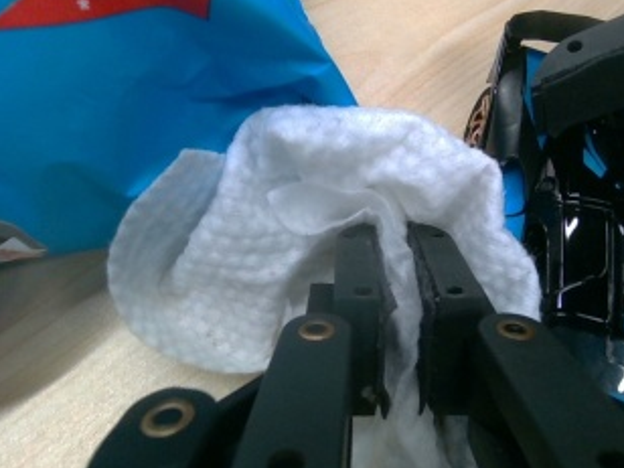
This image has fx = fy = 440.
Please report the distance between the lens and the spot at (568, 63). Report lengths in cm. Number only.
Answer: 9.3
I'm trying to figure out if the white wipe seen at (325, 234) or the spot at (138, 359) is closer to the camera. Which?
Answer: white wipe seen at (325, 234)
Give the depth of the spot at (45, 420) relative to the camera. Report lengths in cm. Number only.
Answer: 9.8
